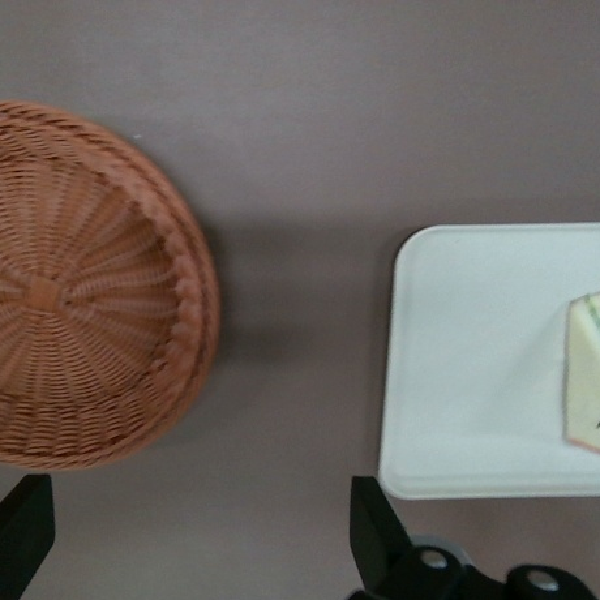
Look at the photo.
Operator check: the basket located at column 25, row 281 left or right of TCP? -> left
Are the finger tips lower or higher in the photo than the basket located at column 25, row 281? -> lower
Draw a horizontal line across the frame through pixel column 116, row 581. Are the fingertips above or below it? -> above
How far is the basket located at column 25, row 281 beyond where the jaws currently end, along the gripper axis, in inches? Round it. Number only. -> 11
